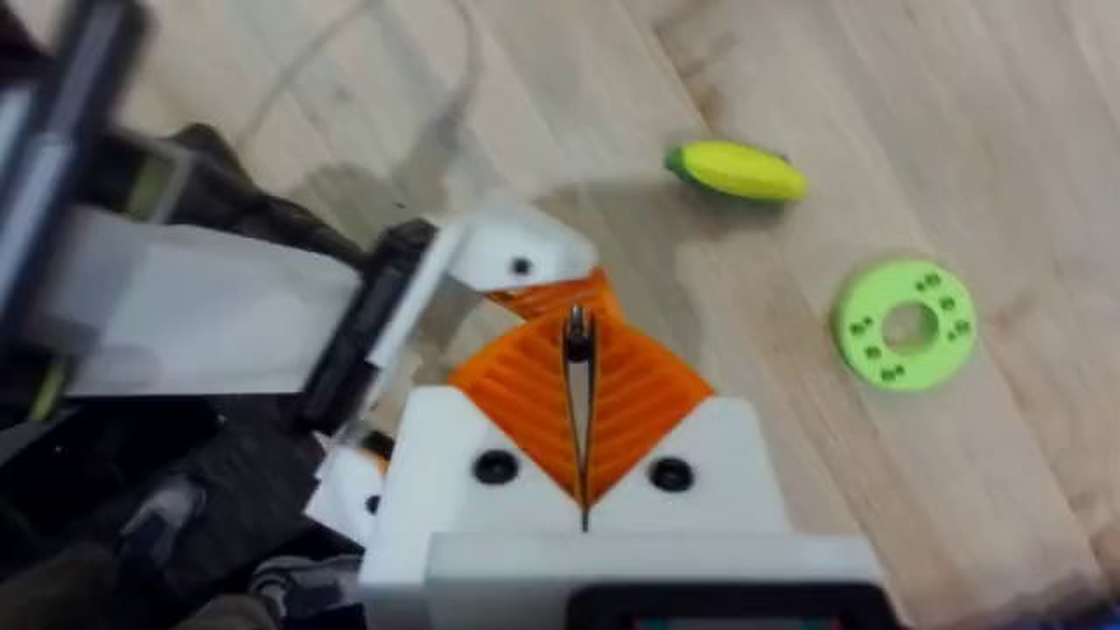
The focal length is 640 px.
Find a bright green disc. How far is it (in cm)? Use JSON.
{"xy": [905, 324], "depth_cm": 44.6}
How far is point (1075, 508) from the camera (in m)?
0.46
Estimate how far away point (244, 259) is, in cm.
21.2
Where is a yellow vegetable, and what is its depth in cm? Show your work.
Pixel: (739, 170)
Edges: (668, 154), (806, 185)
Size in pixels = sqrt((806 - 668)^2 + (185 - 154)^2) = 141 px
Actual size ≈ 9.2 cm
Depth = focal length * actual size / size in pixels = 640 * 9.2 / 141 = 41.8 cm
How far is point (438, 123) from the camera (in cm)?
43.6
